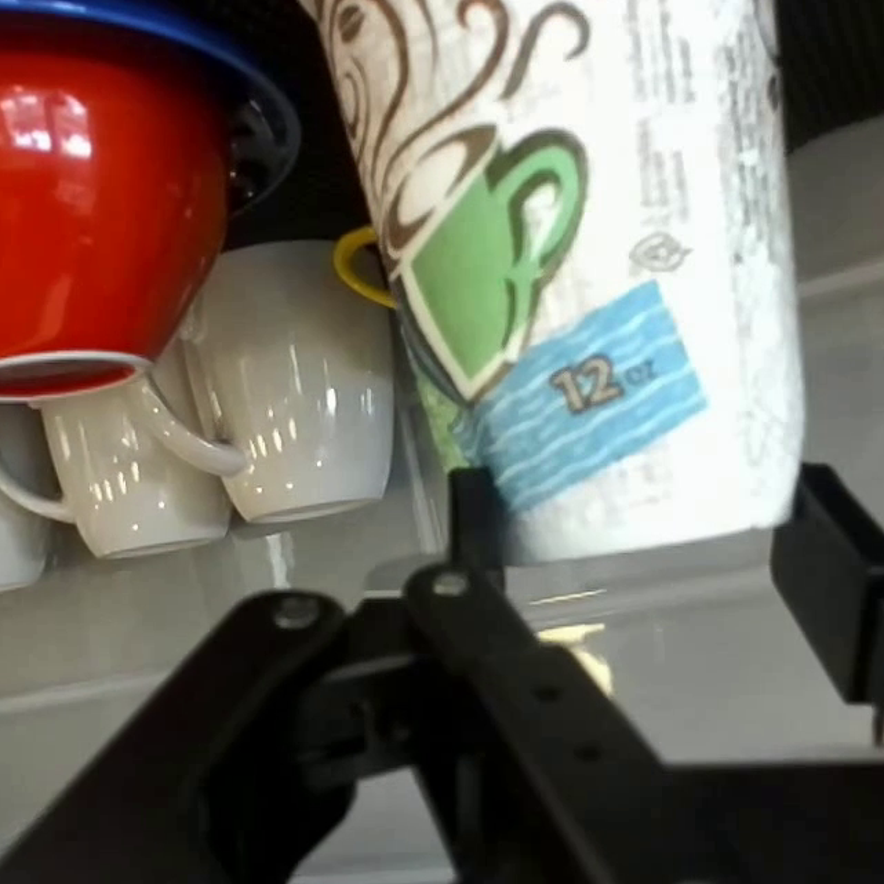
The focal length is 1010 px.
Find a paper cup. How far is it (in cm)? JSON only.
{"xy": [546, 36], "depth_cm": 13.9}
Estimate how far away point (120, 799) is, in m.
0.089
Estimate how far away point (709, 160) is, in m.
0.143
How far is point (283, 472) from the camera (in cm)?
38.6
